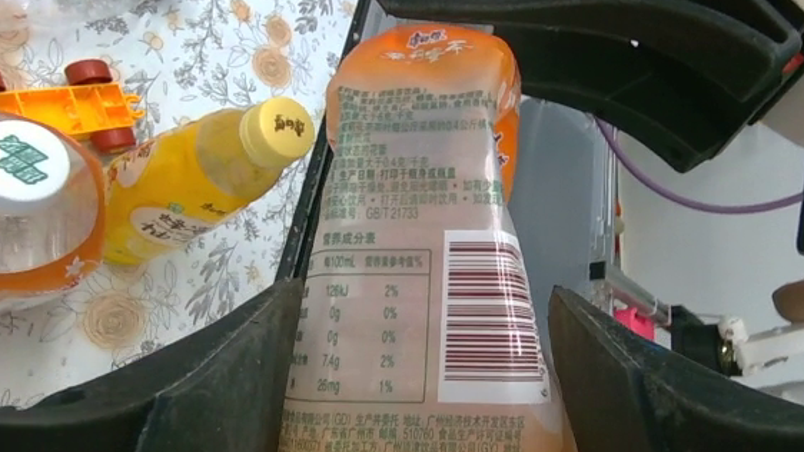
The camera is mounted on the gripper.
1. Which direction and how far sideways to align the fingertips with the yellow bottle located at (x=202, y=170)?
For the fingers to line up with the yellow bottle located at (x=202, y=170), the hand should shift 4.3 in left.
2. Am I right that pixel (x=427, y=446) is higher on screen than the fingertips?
No.
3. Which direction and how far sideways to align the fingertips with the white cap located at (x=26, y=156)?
For the fingers to line up with the white cap located at (x=26, y=156), the hand should shift 5.5 in left.
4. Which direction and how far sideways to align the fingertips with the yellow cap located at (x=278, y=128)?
For the fingers to line up with the yellow cap located at (x=278, y=128), the hand should shift 2.7 in left.
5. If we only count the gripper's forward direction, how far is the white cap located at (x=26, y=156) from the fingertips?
The white cap located at (x=26, y=156) lies ahead of the gripper tips, along the gripper axis, by 2.3 in.
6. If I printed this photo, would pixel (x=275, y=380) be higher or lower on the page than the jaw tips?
In the photo, pixel (x=275, y=380) appears lower than the jaw tips.
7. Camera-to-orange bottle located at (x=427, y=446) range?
The orange bottle located at (x=427, y=446) has a depth from the camera of 4.3 in.
